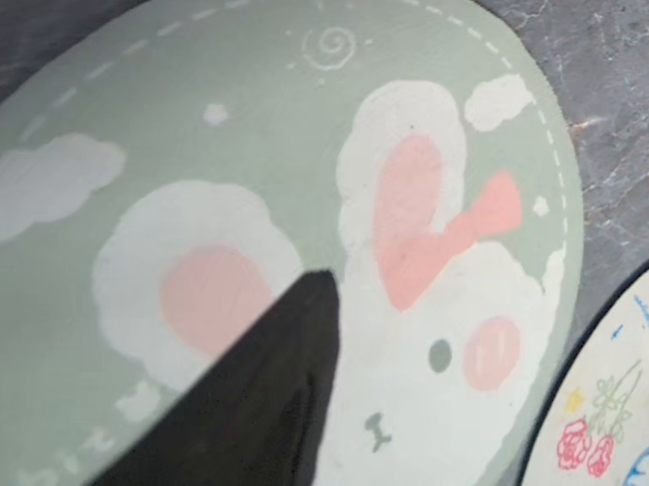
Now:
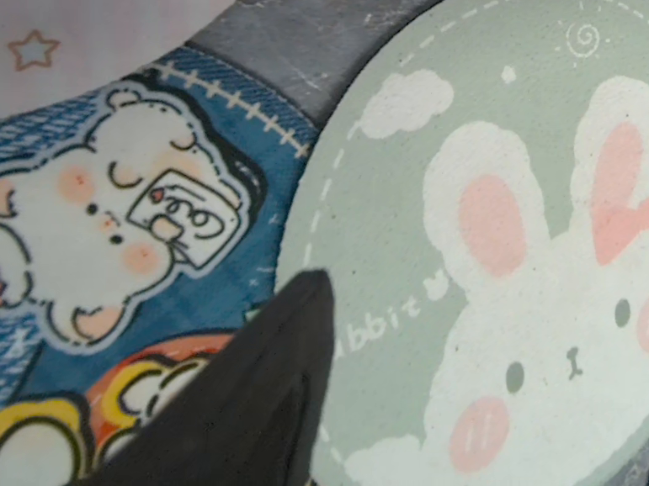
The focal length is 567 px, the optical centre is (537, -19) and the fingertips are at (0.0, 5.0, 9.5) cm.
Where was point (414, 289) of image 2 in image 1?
[100, 417]
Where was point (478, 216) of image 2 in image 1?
[196, 300]
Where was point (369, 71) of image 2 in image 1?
out of view
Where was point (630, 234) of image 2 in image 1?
[438, 264]
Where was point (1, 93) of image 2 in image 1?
out of view
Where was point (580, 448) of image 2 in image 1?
out of view
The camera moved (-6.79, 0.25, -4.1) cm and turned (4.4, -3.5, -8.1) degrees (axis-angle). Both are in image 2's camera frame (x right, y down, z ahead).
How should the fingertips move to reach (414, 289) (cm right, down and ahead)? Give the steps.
Match in image 1: (100, 417)
Lens distortion: small
Corrected for the turn = (100, 417) rotated by (-4.4, 3.5, 8.1) degrees = (70, 401)
Shift in x = 70 - 414 = -344 px
Pixels from centre = 70 - 537 = -467 px
Depth = (focal length * move right - pixels from centre * move ahead) / shift = (567 * (-6.79) - (-467) * (-4.1)) / (-344) = (-3849.93 - 1914.7) / (-344) = -5764.63 / (-344) = 16.8 cm
Right of the camera ≈ -3.6 cm
Down from the camera ≈ 8.6 cm
From the fingertips = (right, down, depth) - fingertips = (-3.6, 8.6, 16.8) - (0.0, 5.0, 9.5) = (-3.6, 3.6, 7.3) cm
Between the fingers? no
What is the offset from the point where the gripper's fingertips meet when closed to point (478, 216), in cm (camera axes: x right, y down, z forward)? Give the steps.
Match in image 1: (196, 300)
Lens distortion: small
Corrected for the turn = (196, 300) rotated by (-4.4, 3.5, 8.1) degrees = (184, 296)
Shift in x = 184 - 478 = -294 px
Pixels from centre = 184 - 537 = -353 px
Depth = (focal length * move right - pixels from centre * move ahead) / shift = (567 * (-6.79) - (-353) * (-4.1)) / (-294) = (-3849.93 - 1447.3) / (-294) = -5297.23 / (-294) = 18.0 cm
Right of the camera ≈ -1.9 cm
Down from the camera ≈ 7.0 cm
From the fingertips = (right, down, depth) - fingertips = (-1.9, 7.0, 18.0) - (0.0, 5.0, 9.5) = (-1.9, 2.0, 8.5) cm
Between the fingers? no
